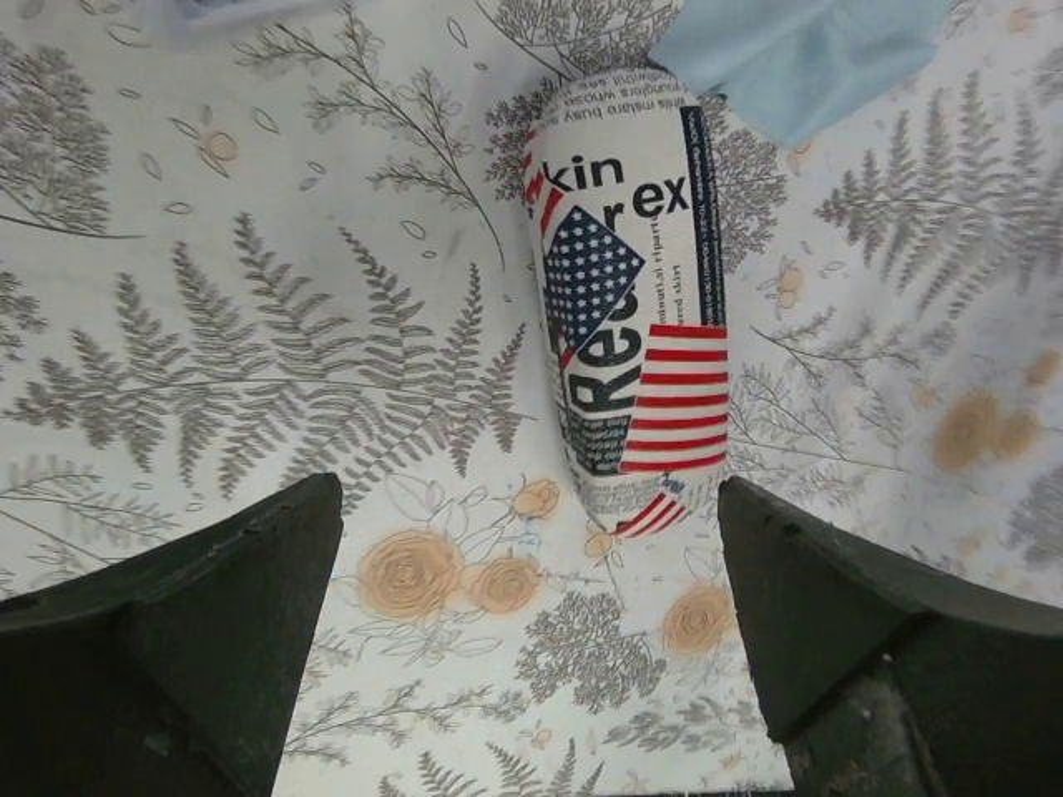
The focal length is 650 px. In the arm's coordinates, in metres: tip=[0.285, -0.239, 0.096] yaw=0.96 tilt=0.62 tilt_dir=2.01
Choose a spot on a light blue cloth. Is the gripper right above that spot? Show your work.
Light blue cloth: at (794, 65)
Going straight down, the gripper lands at: (444, 380)
Gap right in the image ~ 0.131 m
Gap up in the image ~ 0.108 m
Image right, in the arm's axes = (cos(yaw), sin(yaw)) = (cos(0.96), sin(0.96)) = (0.574, 0.819)
Image up, in the arm's axes = (-sin(yaw), cos(yaw)) = (-0.819, 0.574)
Move = gap right * image right + gap up * image up = 0.131 * (0.574, 0.819) + 0.108 * (-0.819, 0.574) = (-0.013, 0.169) m
Target = tip + move = (0.285, -0.239) + (-0.013, 0.169) = (0.272, -0.070) m
Length of the move = sqrt((-0.013)**2 + 0.169**2) = 0.169 m
Lined up (within 0.02 m)? 0.169 >= 0.02, so no
